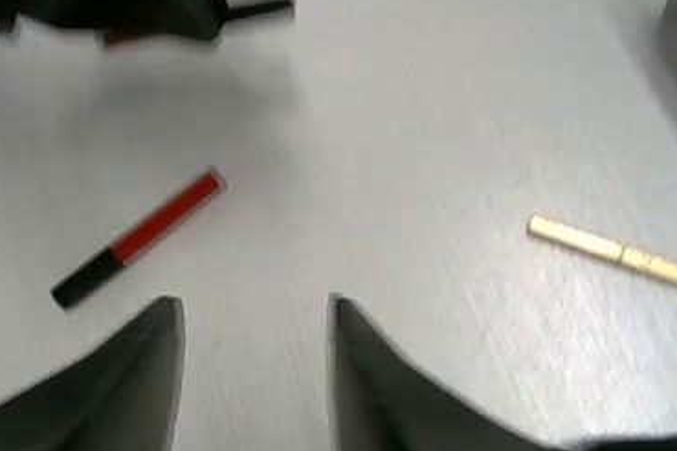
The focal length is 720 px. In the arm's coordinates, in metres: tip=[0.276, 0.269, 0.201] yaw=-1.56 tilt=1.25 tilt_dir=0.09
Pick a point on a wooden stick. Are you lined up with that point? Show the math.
Wooden stick: pixel (648, 264)
Going straight down, the gripper lands at: (363, 414)
Gap right in the image ≈ 0.125 m
Gap up in the image ≈ 0.059 m
Image right, in the arm's axes = (cos(yaw), sin(yaw)) = (cos(-1.56), sin(-1.56)) = (0.011, -1.000)
Image up, in the arm's axes = (-sin(yaw), cos(yaw)) = (1.000, 0.011)
Move = gap right × image right + gap up × image up = 0.125 × (0.011, -1.000) + 0.059 × (1.000, 0.011) = (0.060, -0.124) m
Target = tip + move = (0.276, 0.269) + (0.060, -0.124) = (0.336, 0.145) m
Length of the move = √(0.060² + (-0.124)²) = 0.138 m
Lined up (within 0.02 m)? 0.138 ≥ 0.02, so no
